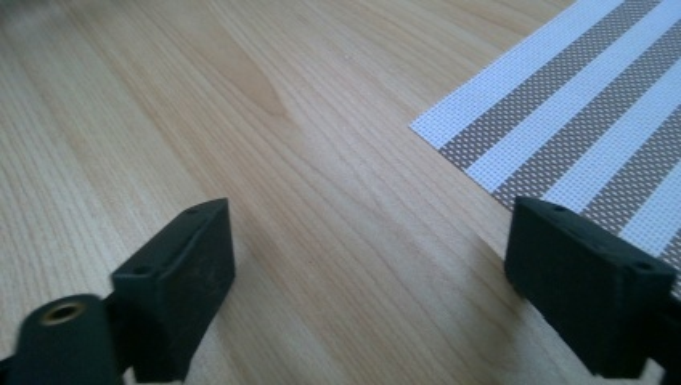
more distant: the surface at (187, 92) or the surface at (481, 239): The surface at (187, 92).
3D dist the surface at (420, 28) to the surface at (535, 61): 4.9 centimeters.
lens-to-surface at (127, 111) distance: 12.8 centimeters.
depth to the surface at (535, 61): 14.1 centimeters.
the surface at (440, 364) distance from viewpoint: 8.8 centimeters.
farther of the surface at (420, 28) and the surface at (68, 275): The surface at (420, 28).
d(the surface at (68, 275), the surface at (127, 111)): 6.1 centimeters.
